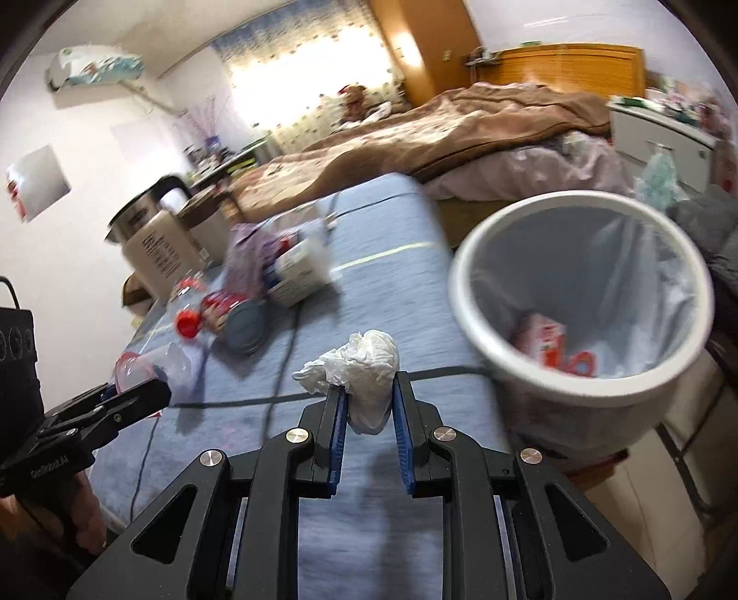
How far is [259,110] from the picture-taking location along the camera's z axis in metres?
2.133

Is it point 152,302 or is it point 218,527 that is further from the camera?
point 152,302

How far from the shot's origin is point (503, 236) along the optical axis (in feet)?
0.890

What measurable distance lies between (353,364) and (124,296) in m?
1.031

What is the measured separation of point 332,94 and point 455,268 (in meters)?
2.851

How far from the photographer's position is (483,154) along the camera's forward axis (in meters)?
0.596

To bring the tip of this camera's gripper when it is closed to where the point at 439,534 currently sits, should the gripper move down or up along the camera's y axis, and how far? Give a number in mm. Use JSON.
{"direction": "down", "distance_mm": 74}

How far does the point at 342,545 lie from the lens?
0.370 feet

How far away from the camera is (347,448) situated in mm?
158

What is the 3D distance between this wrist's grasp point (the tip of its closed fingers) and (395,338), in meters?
0.087

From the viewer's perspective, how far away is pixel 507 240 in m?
0.274

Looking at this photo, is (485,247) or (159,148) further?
(159,148)

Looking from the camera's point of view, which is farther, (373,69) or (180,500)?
(373,69)

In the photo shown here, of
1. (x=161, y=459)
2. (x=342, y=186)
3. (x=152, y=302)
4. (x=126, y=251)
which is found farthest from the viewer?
(x=152, y=302)

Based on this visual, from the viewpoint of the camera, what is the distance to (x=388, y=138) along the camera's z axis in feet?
3.772

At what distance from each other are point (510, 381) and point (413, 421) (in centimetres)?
11.1

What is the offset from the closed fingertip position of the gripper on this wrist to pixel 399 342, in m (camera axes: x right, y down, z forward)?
(0.023, -0.013, 0.078)

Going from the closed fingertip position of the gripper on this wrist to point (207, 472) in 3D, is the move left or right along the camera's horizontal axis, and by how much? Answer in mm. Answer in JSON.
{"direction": "left", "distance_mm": 43}

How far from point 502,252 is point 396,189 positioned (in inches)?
9.02

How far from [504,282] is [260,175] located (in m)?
1.746

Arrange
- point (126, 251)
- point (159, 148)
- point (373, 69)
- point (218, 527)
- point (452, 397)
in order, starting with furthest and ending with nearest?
point (373, 69) > point (159, 148) > point (126, 251) > point (452, 397) > point (218, 527)

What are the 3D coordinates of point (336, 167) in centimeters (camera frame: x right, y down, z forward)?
(-8.2, -37.6, 68.1)

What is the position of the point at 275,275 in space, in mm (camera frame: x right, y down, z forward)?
(-87, -33, 260)

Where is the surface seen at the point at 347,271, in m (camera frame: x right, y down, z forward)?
(-0.020, -0.041, 0.297)

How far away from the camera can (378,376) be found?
0.361 feet

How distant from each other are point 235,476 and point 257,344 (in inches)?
8.36

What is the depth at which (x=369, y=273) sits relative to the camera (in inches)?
11.01
